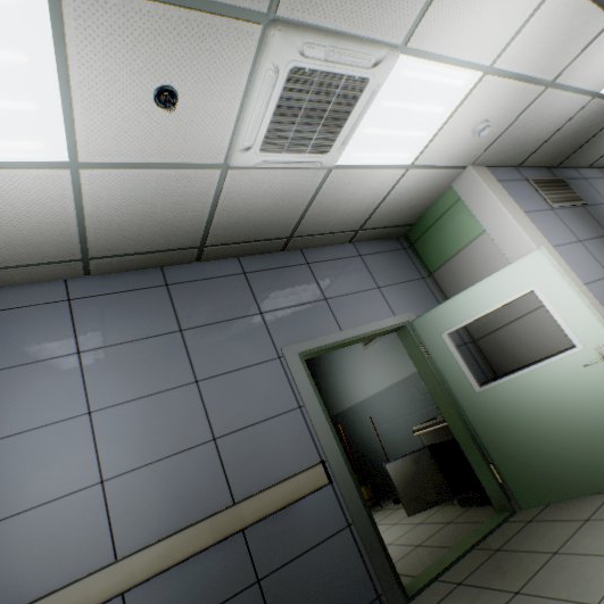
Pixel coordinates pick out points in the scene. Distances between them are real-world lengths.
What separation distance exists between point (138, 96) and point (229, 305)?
200 cm

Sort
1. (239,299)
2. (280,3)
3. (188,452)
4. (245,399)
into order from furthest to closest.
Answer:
(239,299), (245,399), (188,452), (280,3)

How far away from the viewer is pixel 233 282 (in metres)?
3.70

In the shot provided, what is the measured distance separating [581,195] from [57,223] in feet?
20.6

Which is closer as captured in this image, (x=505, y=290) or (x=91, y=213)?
(x=91, y=213)

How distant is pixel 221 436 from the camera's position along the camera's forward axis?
2.92 m

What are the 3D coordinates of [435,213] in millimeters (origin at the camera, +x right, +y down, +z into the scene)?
(1688, -1145, 4741)

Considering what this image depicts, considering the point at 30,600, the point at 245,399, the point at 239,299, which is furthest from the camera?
the point at 239,299

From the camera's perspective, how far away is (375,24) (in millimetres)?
2179

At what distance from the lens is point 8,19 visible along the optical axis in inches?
56.0

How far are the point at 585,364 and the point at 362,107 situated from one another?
2894 mm

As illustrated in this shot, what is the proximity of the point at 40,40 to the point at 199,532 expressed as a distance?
2.96 m

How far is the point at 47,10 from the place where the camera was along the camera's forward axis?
57.1 inches

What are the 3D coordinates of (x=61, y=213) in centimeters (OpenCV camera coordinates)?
(-166, -62, 240)

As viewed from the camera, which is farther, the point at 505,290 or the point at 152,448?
the point at 505,290

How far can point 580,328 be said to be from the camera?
3.42 metres

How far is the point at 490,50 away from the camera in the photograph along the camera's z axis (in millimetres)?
2780

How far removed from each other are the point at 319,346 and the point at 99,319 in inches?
80.1

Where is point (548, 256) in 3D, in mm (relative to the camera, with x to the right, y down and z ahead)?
(2347, -444, 3626)

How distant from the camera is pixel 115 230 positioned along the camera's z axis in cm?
275

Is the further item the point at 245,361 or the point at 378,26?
the point at 245,361

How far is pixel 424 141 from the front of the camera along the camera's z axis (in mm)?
3452

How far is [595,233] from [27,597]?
20.8 ft
